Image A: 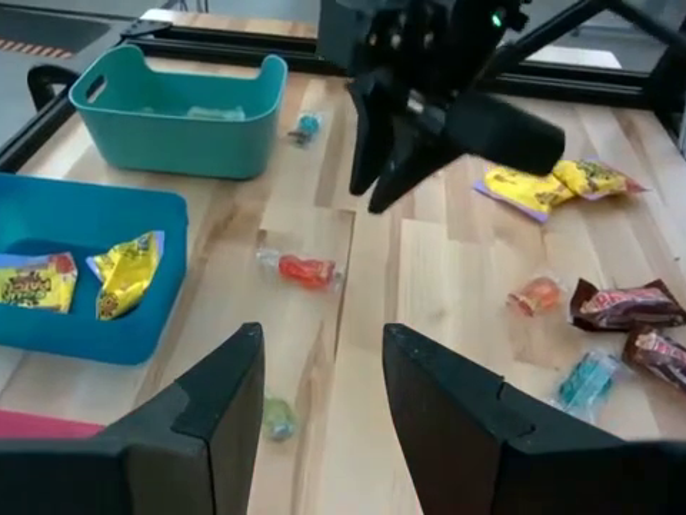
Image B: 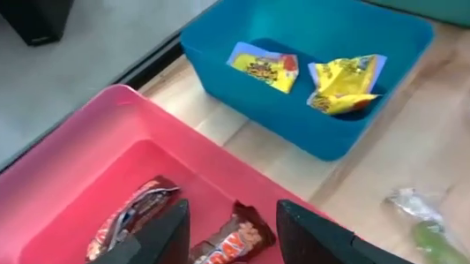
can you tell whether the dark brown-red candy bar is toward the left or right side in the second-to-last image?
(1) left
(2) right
2

